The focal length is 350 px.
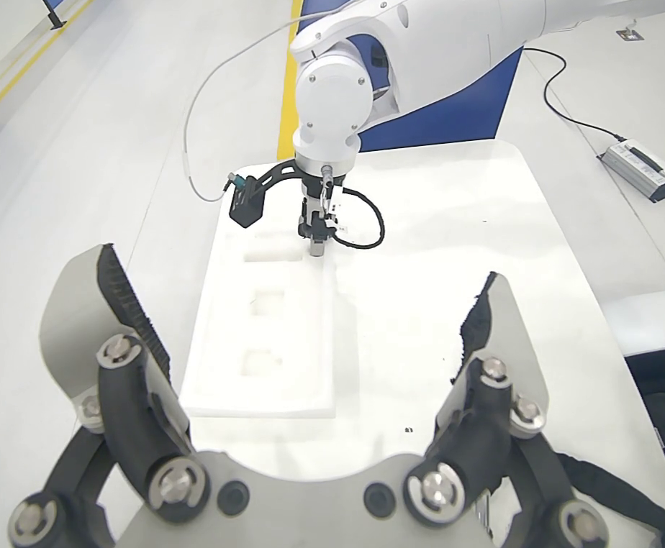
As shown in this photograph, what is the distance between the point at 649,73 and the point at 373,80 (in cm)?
204.7

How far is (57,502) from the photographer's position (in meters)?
0.063

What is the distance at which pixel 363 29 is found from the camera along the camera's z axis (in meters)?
0.295

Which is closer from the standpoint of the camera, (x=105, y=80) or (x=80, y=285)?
(x=80, y=285)

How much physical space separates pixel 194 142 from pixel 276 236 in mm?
1521

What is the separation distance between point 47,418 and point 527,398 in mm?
1497

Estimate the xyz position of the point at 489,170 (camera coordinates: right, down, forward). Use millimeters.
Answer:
(300, -197, 662)

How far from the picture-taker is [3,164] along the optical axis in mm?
1900

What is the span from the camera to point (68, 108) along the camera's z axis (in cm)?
214.9

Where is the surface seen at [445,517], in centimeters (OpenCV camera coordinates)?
(1.9, 4.0, 5.8)

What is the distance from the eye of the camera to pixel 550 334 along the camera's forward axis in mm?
487

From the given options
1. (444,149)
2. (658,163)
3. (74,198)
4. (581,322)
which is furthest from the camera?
(74,198)

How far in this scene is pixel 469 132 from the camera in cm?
75.9

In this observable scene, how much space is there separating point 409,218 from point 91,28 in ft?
13.230

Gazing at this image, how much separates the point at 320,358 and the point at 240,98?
6.455ft

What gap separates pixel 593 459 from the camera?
40.5 cm

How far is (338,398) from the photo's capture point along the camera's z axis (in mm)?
467

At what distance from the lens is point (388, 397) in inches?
18.24

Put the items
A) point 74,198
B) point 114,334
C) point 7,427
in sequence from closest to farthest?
point 114,334, point 7,427, point 74,198

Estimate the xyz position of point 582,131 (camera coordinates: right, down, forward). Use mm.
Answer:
(1146, -652, 1567)

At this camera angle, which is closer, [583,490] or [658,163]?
[583,490]

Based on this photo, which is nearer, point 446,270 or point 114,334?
point 114,334

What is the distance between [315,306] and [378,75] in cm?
46.5
